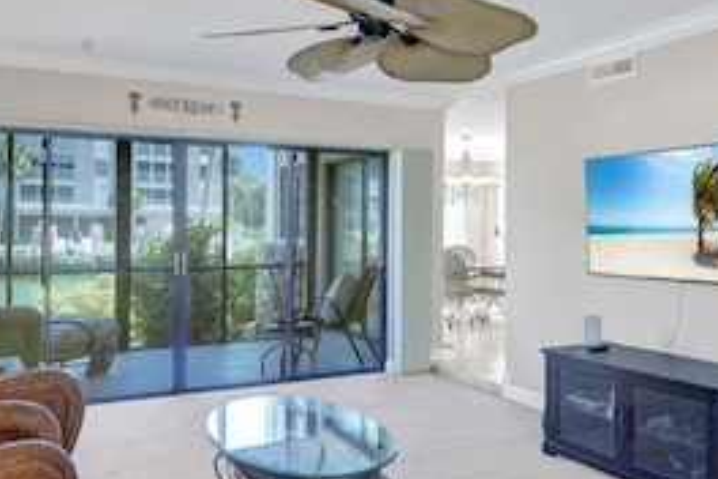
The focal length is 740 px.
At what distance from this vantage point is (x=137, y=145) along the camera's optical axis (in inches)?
229

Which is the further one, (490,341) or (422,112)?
(490,341)

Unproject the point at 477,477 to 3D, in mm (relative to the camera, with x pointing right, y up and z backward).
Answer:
(638, -1257, -3879)

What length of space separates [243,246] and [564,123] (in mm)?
2794

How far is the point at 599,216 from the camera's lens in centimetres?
454

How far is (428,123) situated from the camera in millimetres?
6684

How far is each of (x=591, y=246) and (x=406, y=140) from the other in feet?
7.88

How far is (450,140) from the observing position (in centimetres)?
969

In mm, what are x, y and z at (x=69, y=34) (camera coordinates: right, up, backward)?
(-1798, 1289, -4829)

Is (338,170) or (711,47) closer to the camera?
(711,47)

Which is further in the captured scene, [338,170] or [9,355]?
[338,170]

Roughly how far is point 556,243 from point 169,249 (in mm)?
2974

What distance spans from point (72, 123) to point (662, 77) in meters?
3.97

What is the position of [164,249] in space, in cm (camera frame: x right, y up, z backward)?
(-150, -8, -596)

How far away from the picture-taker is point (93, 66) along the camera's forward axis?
5.44 metres

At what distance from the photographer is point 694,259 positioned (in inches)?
154

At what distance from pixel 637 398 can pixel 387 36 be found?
2.22m

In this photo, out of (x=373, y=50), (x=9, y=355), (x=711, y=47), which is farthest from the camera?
(x=9, y=355)

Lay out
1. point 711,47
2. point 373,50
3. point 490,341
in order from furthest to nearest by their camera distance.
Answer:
1. point 490,341
2. point 711,47
3. point 373,50

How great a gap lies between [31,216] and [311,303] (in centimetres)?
230

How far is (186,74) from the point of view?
5696mm

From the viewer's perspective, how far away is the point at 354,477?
270 centimetres

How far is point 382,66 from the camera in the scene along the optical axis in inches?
117
